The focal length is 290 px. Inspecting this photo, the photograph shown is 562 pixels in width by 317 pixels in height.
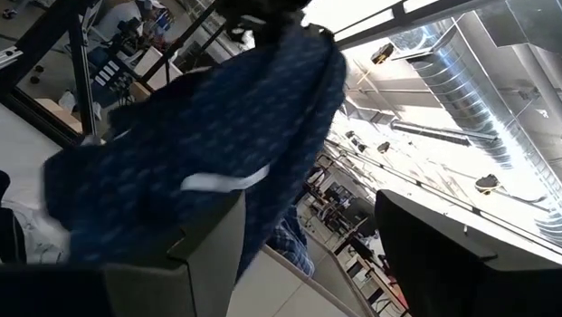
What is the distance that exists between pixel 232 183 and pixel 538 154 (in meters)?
3.413

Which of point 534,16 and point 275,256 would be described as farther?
point 534,16

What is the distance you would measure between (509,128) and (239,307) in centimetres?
302.4

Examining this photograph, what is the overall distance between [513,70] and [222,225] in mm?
2919

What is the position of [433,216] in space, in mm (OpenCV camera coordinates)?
(41, 16, 79)

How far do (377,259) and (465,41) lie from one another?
249.9cm

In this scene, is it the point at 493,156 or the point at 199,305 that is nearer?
the point at 199,305

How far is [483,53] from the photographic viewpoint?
2.332 meters

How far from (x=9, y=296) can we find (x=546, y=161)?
3.621 m

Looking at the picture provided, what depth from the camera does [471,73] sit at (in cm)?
240.6

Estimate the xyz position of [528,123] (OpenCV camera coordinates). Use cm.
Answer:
(217.3, -30.5, 253.8)

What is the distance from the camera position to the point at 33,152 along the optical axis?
1.893ft

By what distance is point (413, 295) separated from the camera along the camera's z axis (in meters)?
0.080

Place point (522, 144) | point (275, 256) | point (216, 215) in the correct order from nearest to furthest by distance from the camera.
1. point (216, 215)
2. point (275, 256)
3. point (522, 144)

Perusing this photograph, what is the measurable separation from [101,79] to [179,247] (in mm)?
2933

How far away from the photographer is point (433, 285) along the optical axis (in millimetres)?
72

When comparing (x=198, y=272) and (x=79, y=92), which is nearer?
(x=198, y=272)

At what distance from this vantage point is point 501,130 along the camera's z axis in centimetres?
256.5

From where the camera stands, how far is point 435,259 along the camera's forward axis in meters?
0.071

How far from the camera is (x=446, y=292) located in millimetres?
67

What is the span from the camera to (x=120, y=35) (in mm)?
2443

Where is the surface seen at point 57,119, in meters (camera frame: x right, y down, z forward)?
(-0.565, -0.099, 0.731)

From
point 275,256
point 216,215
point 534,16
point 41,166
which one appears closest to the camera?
point 216,215
